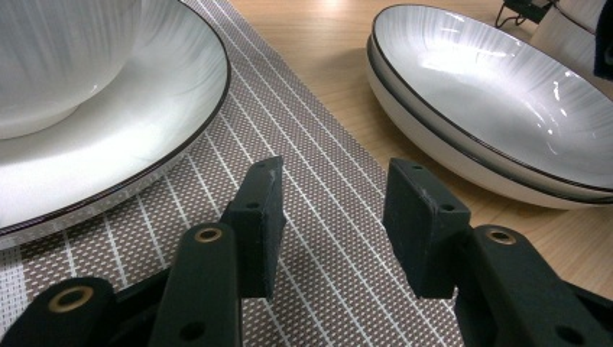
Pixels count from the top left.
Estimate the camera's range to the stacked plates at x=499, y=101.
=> 239 millimeters or so.
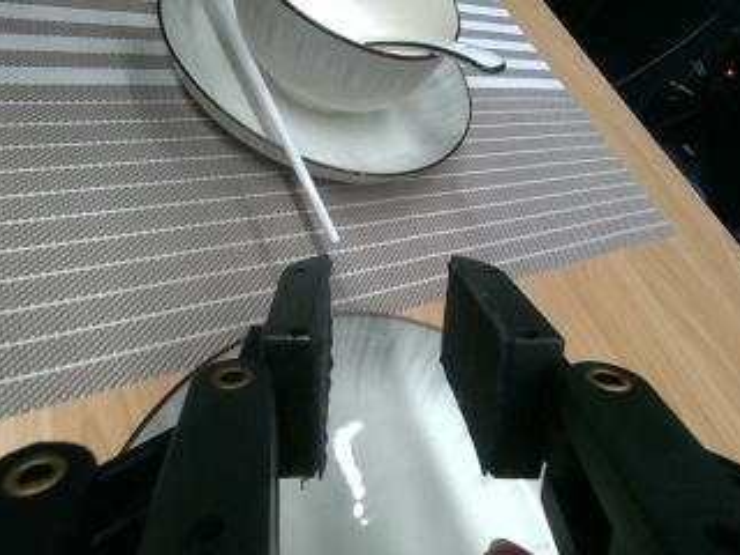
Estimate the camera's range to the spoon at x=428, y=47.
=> 229 millimeters or so.
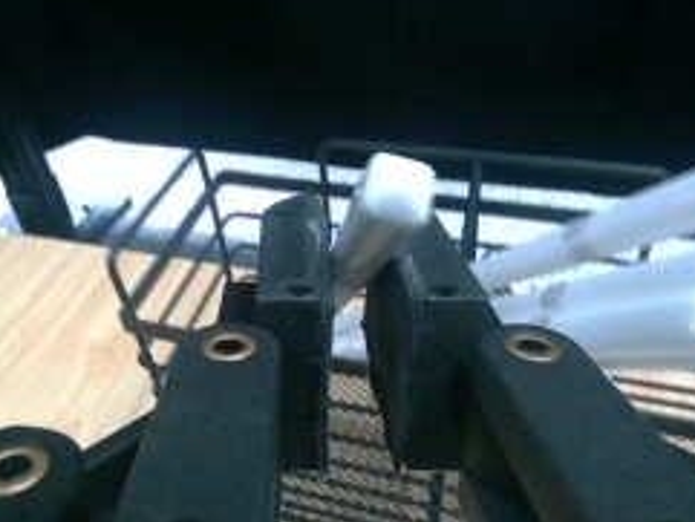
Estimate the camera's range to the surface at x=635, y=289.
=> 73 millimeters or so.
